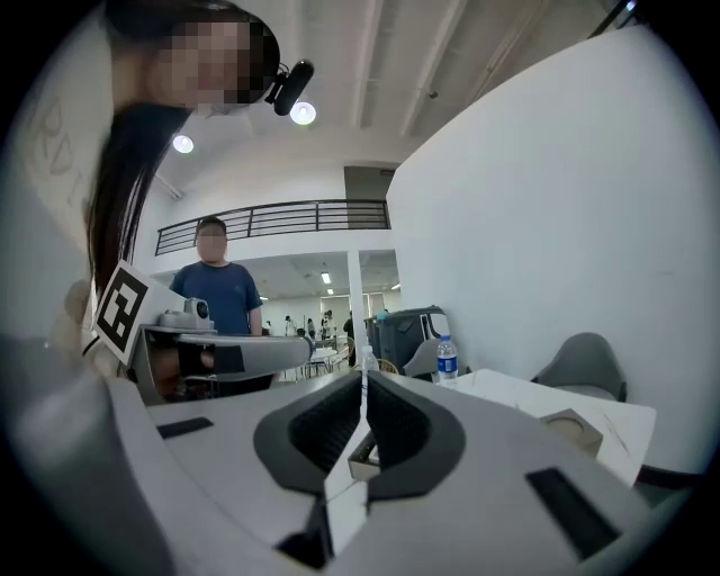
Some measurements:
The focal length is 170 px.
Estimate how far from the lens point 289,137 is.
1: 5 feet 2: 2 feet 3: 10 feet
3: 10 feet
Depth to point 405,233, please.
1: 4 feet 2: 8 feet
2: 8 feet
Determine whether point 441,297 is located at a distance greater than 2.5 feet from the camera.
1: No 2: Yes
2: Yes
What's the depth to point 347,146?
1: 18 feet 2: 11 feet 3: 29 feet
2: 11 feet
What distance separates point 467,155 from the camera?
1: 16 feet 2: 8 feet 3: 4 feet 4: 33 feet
3: 4 feet
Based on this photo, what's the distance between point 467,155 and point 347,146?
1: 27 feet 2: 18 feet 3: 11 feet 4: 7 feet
3: 11 feet
